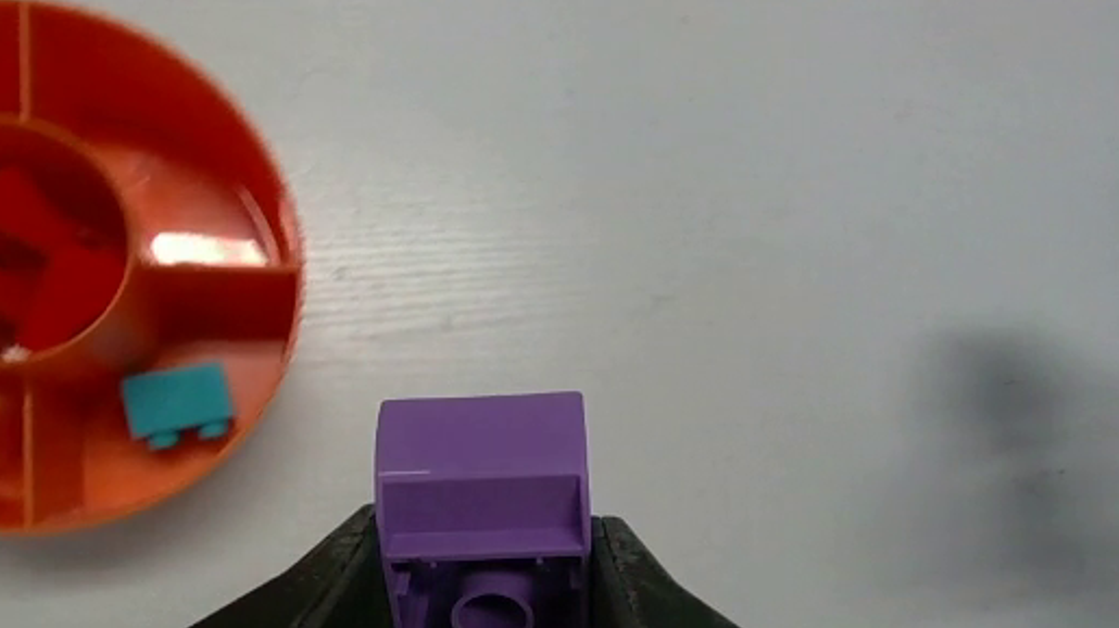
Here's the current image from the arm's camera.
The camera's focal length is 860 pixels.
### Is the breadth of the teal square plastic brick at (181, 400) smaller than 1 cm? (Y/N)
N

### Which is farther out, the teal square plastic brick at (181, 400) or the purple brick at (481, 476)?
teal square plastic brick

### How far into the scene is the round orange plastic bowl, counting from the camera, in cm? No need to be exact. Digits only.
23

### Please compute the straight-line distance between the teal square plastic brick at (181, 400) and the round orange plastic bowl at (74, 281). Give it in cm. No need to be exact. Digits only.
5

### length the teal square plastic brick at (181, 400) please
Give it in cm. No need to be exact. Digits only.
3

